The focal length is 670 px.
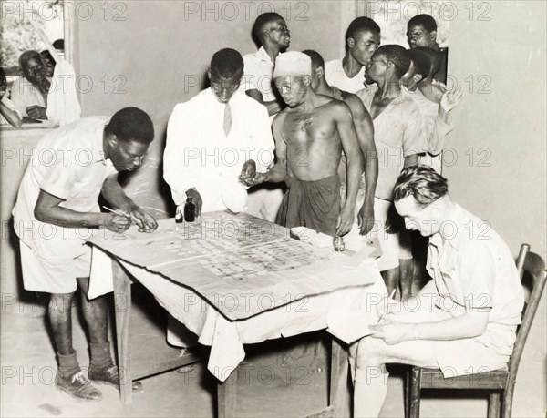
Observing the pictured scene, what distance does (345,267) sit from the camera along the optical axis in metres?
3.38

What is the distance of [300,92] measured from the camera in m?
4.69

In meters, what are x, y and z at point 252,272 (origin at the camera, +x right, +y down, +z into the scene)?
(-0.10, 0.32, 3.32)

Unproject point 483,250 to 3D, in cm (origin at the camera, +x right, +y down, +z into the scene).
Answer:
(98, 20, 312)

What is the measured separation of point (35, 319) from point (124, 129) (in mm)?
2623

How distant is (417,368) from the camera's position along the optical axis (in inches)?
131

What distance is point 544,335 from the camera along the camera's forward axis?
479 centimetres

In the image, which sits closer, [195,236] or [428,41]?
[195,236]

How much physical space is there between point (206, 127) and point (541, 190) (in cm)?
240

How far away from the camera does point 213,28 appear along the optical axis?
6.35 metres

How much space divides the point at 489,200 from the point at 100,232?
9.44ft

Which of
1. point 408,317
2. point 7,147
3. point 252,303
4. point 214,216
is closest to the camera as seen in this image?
point 252,303

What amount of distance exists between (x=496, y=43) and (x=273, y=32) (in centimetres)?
219

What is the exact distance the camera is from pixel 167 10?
19.8ft

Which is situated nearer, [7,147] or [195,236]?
[195,236]

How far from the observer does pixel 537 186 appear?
15.4 ft

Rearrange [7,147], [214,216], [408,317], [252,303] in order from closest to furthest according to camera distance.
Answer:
[252,303]
[408,317]
[214,216]
[7,147]

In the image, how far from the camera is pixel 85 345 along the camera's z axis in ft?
17.3

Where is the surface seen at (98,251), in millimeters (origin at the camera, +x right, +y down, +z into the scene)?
(-1045, 255, 3973)

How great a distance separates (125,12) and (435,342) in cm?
406

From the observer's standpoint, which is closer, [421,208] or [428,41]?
[421,208]

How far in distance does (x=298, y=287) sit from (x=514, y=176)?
2.42 meters

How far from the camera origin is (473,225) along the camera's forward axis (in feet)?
10.6
